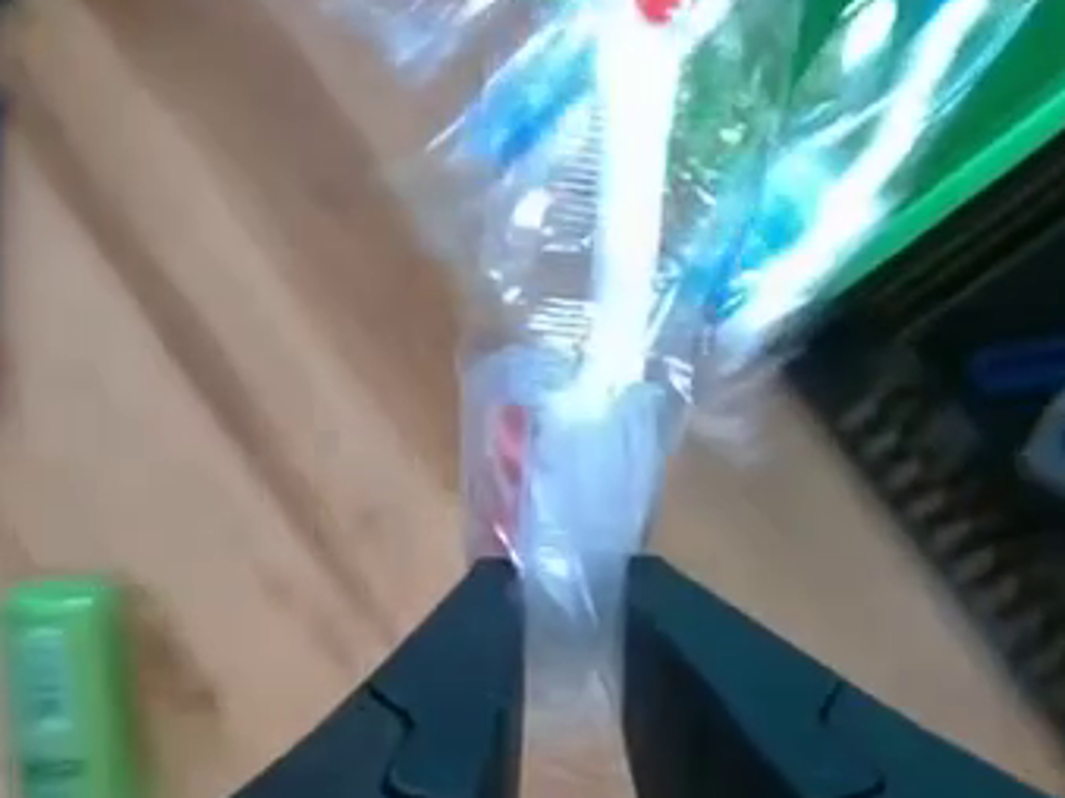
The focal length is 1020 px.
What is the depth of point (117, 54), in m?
0.29
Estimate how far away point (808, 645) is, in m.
0.24
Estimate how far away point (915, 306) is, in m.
0.21
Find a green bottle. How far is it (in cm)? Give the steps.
Position in the image: (64, 636)
Edges: (6, 703), (128, 692)
Size in pixels = sqrt((128 - 6)**2 + (703 - 692)**2) = 122 px
Real size ~ 3.6 cm
Depth = focal length * real size / size in pixels = 1020 * 3.6 / 122 = 30.1 cm
